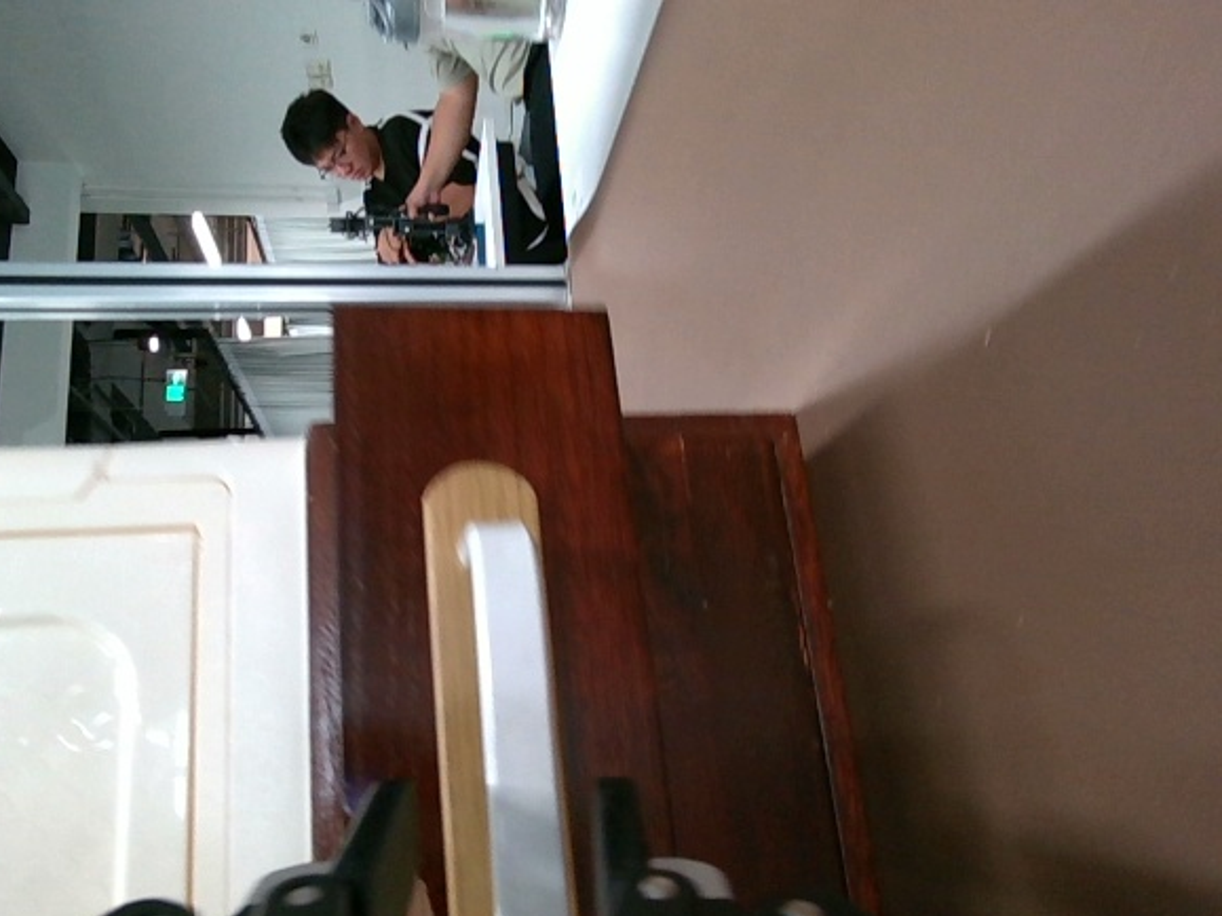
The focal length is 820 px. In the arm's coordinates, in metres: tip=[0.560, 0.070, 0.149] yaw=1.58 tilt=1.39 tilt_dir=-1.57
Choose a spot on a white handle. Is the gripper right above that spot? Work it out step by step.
White handle: at (513, 760)
Going straight down, the gripper lands at: (1147, 713)
Offset right in the image: about 0.028 m (as if seen from straight overhead; perspective puts the point's pixel left of the landing spot)
Offset up in the image: about 0.018 m (as if seen from straight overhead; perspective puts the point's pixel below the landing spot)
Image right, in the arm's axes = (cos(yaw), sin(yaw)) = (cos(1.58), sin(1.58)) = (-0.009, 1.000)
Image up, in the arm's axes = (-sin(yaw), cos(yaw)) = (-1.000, -0.009)
Move = offset right * image right + offset up * image up = 0.028 * (-0.009, 1.000) + 0.018 * (-1.000, -0.009) = (-0.018, 0.028) m
Goal = tip + move = (0.560, 0.070) + (-0.018, 0.028) = (0.542, 0.098) m
Length of the move = sqrt((-0.018)^2 + 0.028^2) = 0.033 m
Lined up (within 0.02 m)? 0.033 >= 0.02, so no
